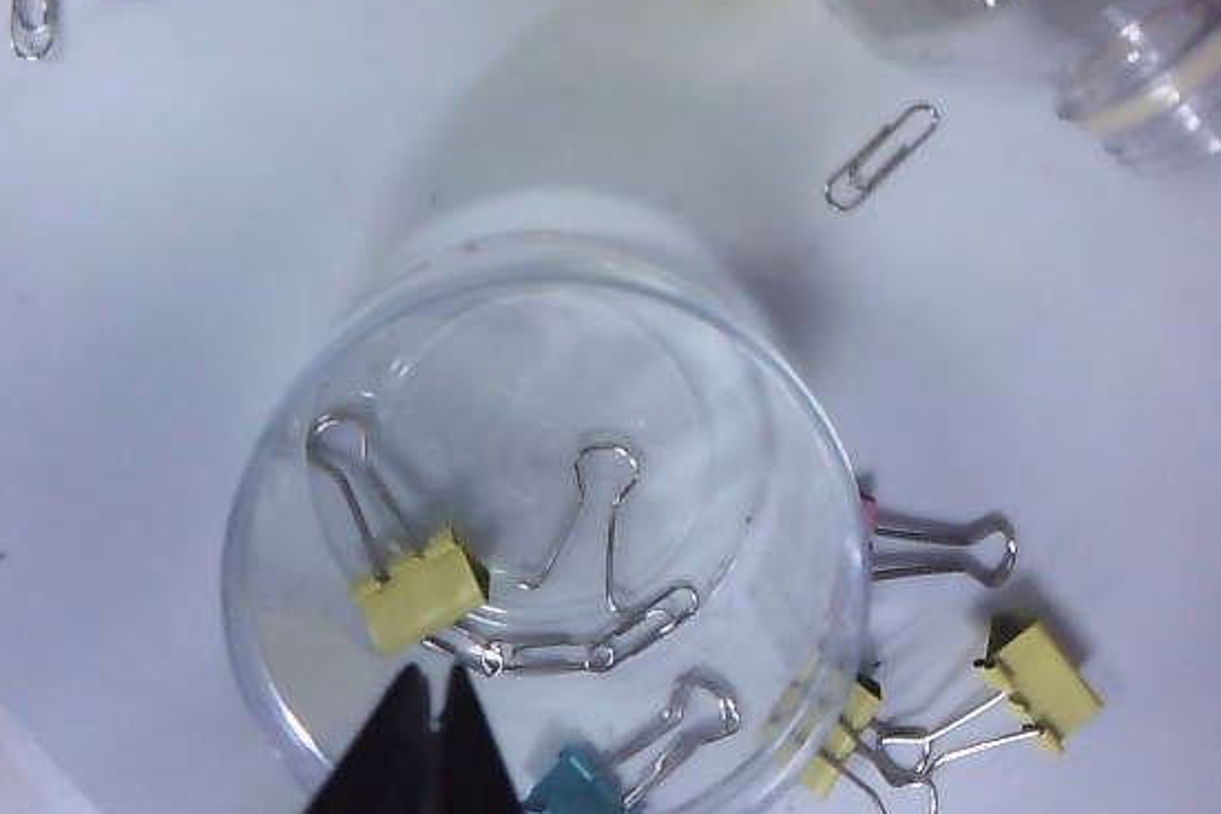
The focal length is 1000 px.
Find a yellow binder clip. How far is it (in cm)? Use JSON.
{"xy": [419, 589], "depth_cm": 20.6}
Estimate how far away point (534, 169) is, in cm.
20.8
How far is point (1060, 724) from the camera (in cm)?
21.8
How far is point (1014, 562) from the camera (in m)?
0.222
